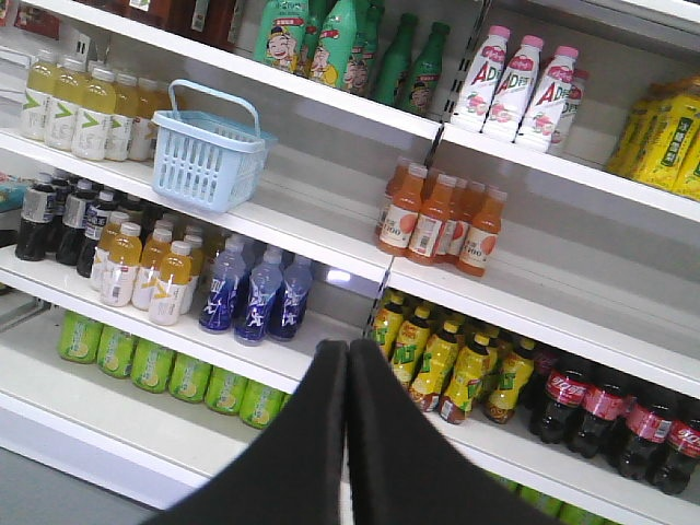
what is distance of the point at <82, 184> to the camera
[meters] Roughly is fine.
1.28 m.
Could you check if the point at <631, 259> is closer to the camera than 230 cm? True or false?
True.
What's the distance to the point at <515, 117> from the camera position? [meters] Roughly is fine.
1.03 m.
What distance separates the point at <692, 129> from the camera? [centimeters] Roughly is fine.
98 cm.
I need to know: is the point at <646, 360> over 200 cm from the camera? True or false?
False.
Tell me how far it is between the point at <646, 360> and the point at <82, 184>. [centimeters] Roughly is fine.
126 cm.
